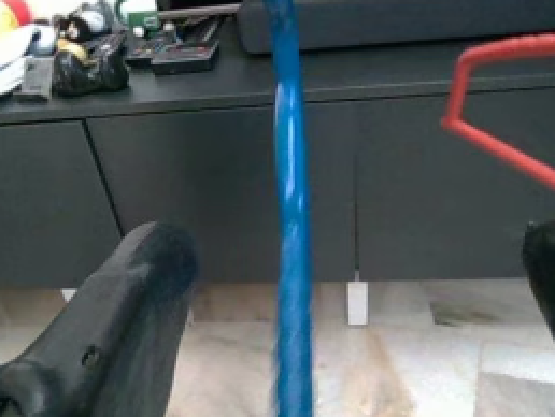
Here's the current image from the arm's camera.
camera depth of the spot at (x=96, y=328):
6.4cm
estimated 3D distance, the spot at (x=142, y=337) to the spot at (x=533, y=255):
7.0cm
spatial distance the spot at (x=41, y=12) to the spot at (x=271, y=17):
113.8cm
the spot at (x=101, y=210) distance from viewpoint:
85.0cm
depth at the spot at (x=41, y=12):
108.9cm
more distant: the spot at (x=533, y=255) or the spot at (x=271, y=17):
the spot at (x=271, y=17)
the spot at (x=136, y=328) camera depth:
6.8cm
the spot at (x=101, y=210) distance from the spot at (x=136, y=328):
82.7cm
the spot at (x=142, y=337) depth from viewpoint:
7.0cm
